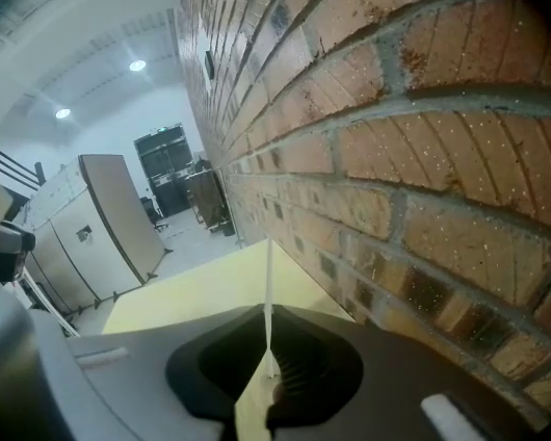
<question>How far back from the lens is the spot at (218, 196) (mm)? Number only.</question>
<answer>2599</answer>
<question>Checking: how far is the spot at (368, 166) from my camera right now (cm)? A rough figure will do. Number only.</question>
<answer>13</answer>
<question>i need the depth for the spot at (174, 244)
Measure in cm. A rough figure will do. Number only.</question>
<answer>270</answer>
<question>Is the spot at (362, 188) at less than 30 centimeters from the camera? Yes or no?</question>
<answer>Yes.</answer>
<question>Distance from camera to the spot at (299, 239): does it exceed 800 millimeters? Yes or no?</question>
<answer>No.</answer>
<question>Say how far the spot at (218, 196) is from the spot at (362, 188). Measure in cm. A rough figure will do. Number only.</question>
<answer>271</answer>
